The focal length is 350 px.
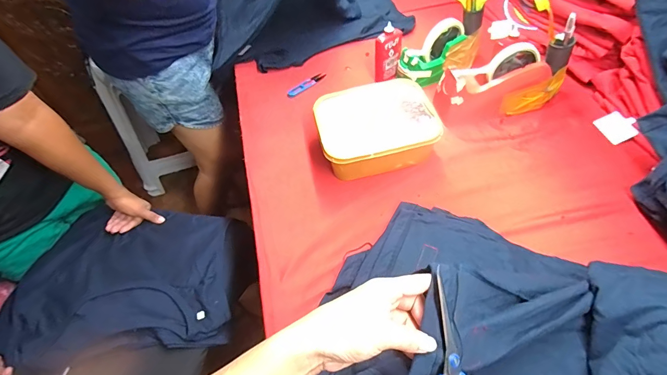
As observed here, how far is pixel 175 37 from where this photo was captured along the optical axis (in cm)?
87.9

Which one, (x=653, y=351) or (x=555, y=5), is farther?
(x=555, y=5)

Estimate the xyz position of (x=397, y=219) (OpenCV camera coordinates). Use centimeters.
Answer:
(9.8, 4.9, 53.2)

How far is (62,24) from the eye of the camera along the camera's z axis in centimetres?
141.7

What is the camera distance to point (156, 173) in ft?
5.51

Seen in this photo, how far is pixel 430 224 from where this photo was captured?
0.51m

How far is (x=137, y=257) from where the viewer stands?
29.21 inches

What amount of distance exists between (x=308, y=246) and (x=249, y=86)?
0.44m

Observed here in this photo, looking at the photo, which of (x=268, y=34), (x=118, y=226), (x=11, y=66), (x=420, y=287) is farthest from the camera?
(x=268, y=34)

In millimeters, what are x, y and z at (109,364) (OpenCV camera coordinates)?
(-396, 313, 617)

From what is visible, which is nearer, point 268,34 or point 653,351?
point 653,351

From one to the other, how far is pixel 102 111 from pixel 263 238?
1.54 metres

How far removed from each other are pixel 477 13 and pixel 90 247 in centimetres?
94.1

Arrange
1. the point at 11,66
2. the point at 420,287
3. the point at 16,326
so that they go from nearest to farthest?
the point at 420,287
the point at 11,66
the point at 16,326

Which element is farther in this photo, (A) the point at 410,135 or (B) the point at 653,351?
(A) the point at 410,135

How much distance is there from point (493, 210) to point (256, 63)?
62.1 cm

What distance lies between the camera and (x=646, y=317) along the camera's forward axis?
341 millimetres

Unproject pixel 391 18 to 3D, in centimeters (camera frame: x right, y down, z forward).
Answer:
(15.0, -44.0, 90.8)

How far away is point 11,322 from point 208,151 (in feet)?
2.06

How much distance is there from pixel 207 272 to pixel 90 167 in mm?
311

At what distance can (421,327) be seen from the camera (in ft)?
1.03

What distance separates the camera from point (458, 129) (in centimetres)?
63.9

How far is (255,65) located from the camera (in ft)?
2.75
